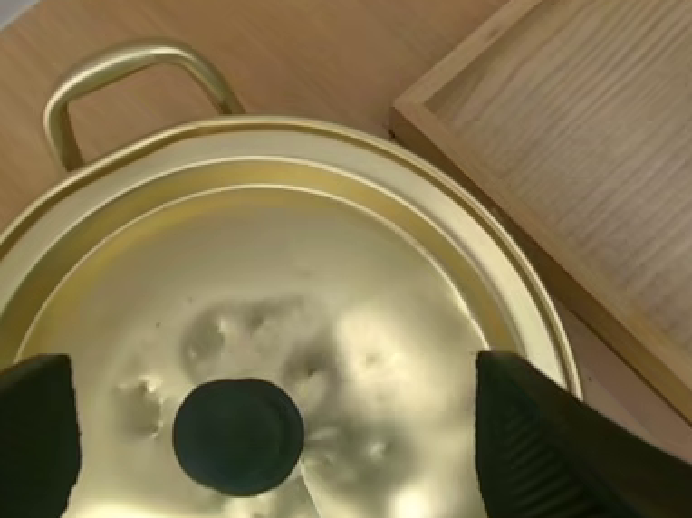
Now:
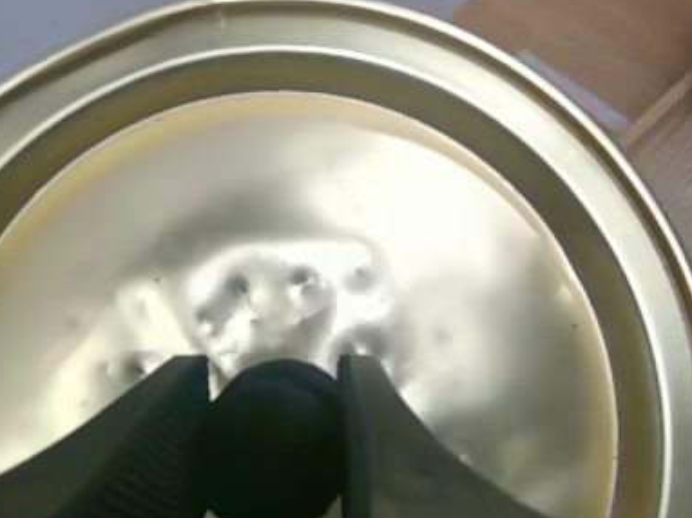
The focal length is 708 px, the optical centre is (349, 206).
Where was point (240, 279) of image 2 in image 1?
moved
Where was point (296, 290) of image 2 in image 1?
moved
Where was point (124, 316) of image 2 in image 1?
moved
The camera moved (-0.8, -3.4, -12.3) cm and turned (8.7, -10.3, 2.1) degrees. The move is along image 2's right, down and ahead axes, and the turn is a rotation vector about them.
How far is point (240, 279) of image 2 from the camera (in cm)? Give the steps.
In image 1: it moved, so can't triangulate
Depth by eye: about 15.5 cm
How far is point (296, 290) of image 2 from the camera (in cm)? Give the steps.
In image 1: it moved, so can't triangulate
Depth by eye: about 15.5 cm
